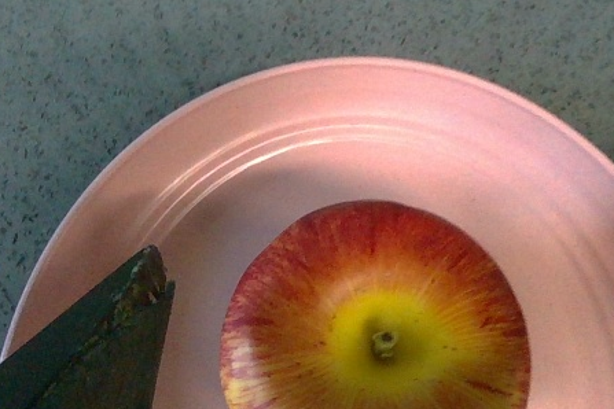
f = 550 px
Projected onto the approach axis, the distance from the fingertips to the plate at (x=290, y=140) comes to 8 centimetres.
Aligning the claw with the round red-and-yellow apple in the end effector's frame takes 0 centimetres left and 2 centimetres down.
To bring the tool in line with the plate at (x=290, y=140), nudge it left.
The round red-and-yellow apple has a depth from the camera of 11 centimetres.
